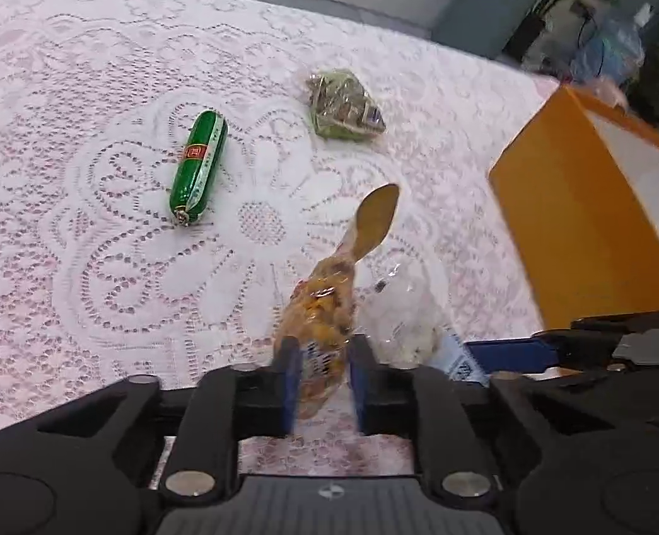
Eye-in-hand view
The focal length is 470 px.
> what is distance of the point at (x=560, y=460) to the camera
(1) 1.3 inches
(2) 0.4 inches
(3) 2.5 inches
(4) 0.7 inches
3
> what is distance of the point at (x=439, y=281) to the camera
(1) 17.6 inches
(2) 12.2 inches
2
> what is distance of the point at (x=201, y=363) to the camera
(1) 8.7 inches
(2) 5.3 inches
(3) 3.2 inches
1
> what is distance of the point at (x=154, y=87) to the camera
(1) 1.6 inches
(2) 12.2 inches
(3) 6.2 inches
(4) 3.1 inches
2
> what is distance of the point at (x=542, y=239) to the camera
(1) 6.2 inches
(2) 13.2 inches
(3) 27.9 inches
2
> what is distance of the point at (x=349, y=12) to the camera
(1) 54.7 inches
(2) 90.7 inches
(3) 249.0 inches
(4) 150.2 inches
1
